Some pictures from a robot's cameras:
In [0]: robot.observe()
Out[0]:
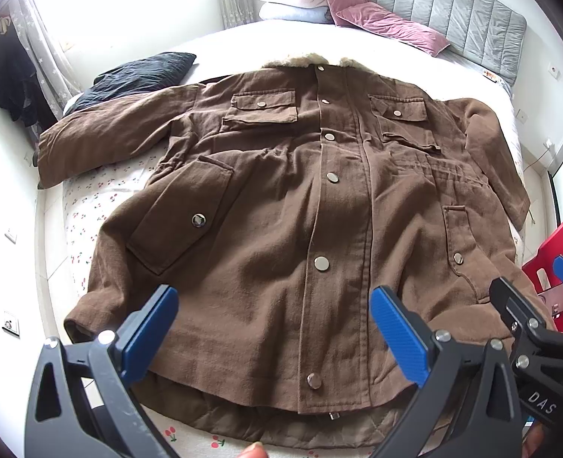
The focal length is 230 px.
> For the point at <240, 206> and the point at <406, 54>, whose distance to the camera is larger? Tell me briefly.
The point at <406, 54> is further away.
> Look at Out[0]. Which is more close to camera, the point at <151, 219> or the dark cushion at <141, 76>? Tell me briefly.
The point at <151, 219> is nearer the lens.
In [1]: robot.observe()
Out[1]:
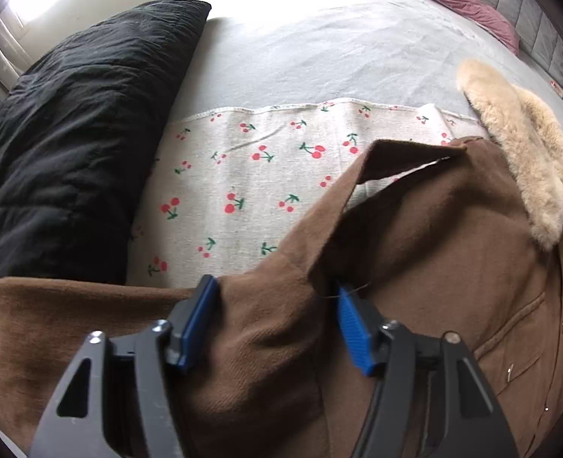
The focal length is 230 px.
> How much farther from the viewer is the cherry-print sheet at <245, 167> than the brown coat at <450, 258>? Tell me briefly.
The gap is 4.9 centimetres.
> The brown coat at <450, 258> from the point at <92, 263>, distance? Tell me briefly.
Straight line: 18.7 centimetres.
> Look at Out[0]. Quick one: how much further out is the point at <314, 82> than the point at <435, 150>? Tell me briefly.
7.2 centimetres farther.
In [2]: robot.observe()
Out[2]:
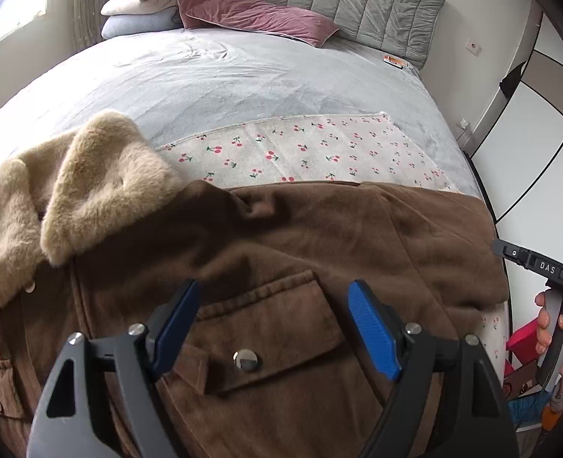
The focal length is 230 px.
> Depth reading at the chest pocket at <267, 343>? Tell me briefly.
Its depth is about 12.6 centimetres.
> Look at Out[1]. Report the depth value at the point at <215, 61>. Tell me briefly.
Depth: 21.1 centimetres.
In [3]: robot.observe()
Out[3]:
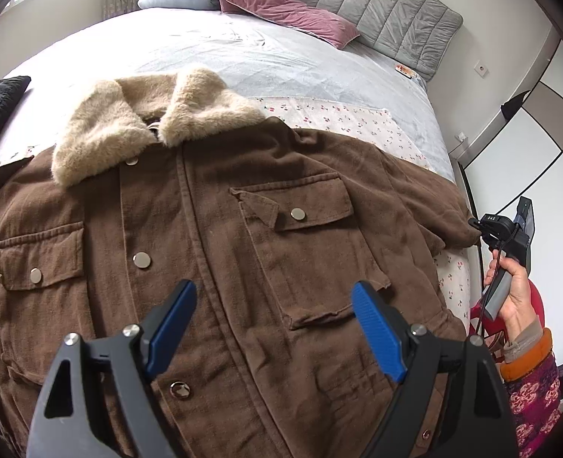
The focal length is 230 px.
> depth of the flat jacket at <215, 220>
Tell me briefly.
The depth is 20.3 centimetres.
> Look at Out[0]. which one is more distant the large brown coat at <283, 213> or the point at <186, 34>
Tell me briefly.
The point at <186, 34> is further.
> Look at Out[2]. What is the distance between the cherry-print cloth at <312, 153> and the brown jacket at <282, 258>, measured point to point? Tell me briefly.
approx 16.9 centimetres
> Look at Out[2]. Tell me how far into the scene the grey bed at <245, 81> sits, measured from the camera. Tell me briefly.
Approximately 36.3 centimetres.
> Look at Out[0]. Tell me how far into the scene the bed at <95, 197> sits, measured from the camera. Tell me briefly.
About 29.8 centimetres.
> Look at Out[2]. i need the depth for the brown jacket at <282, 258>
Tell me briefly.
Estimated at 14.6 centimetres.
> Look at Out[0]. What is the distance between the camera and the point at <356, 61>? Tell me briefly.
I'd estimate 40.5 centimetres.
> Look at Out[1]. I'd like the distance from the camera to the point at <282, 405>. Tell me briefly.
I'd estimate 7.4 centimetres.
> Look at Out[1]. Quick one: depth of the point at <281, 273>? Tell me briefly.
It's about 9.0 centimetres away.
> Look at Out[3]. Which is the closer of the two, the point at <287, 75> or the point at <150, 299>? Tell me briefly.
The point at <150, 299> is nearer the lens.
